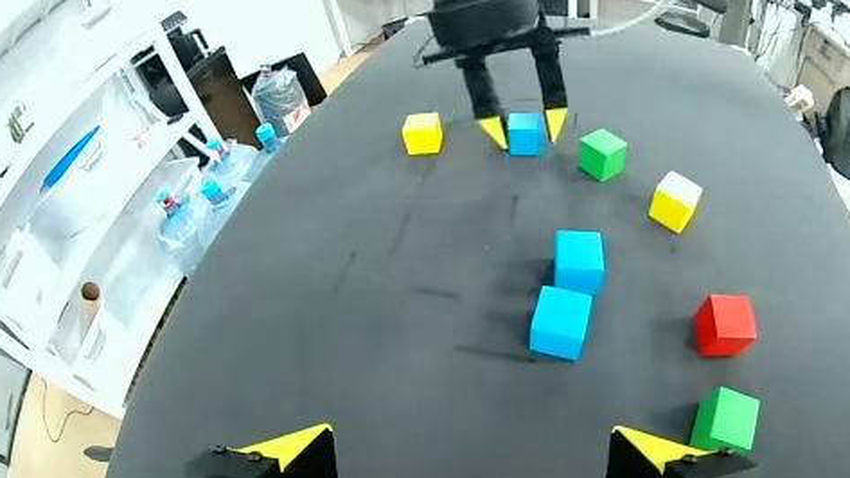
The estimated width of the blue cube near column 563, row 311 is 1.2 inches.
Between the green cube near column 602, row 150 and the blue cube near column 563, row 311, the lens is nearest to the blue cube.
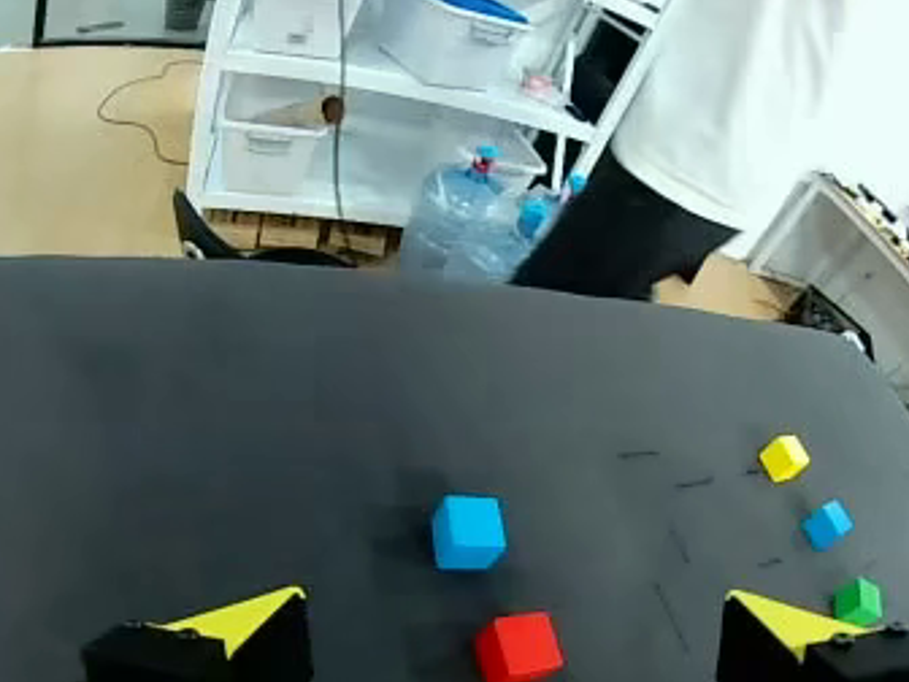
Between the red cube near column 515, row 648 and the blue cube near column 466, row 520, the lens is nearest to the red cube.
